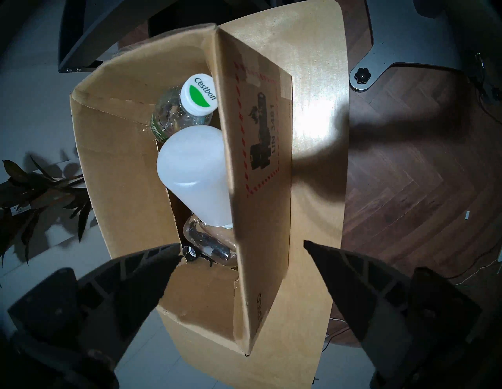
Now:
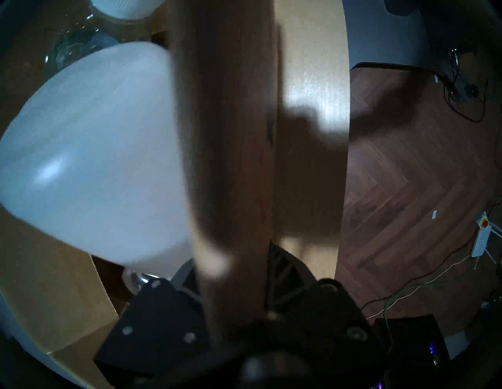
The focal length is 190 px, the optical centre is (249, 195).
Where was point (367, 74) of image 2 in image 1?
[402, 73]
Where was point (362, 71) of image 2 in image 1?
[397, 70]
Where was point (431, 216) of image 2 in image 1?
[465, 216]
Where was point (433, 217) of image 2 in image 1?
[466, 218]
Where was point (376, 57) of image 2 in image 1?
[409, 59]
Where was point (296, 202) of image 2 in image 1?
[315, 188]
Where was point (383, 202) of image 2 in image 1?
[418, 200]
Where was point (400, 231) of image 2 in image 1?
[433, 230]
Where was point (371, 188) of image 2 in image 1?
[406, 185]
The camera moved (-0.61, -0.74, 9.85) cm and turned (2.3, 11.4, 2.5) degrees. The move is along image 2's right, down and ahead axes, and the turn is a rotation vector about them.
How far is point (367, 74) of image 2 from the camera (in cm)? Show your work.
Match in image 1: (402, 73)
Lens distortion: too large to triangulate
Depth ≈ 71.4 cm
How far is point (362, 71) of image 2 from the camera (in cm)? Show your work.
Match in image 1: (397, 70)
Lens distortion: too large to triangulate
Depth ≈ 71.4 cm
